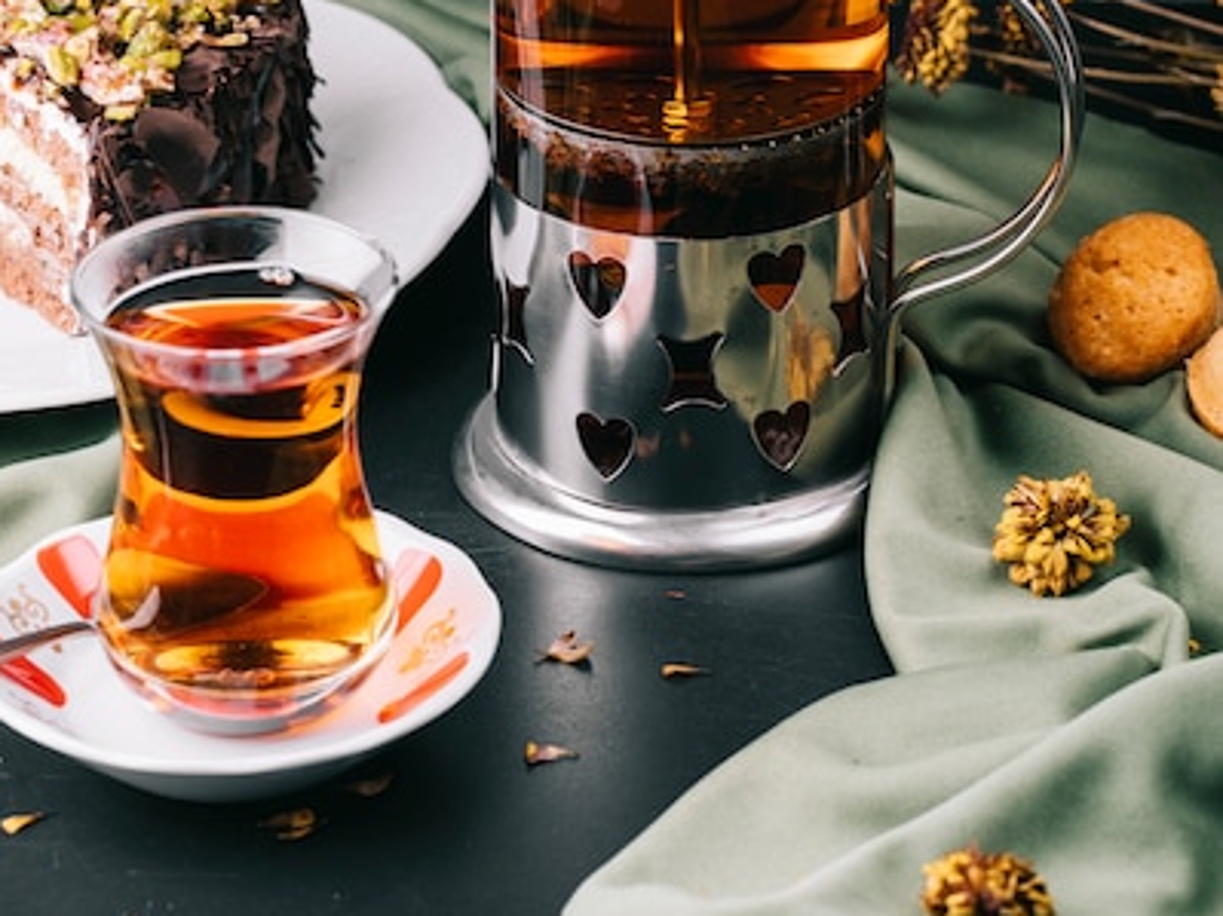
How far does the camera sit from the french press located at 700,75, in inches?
About 37.1 in from the camera.
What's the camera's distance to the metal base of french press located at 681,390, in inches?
Looks like 37.7 in.
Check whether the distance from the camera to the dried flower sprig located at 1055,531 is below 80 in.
yes
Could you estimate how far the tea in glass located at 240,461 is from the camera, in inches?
Close to 34.3 in.
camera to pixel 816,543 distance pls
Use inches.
That's 38.3 in.
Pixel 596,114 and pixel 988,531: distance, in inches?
Somewhere around 5.2 in.
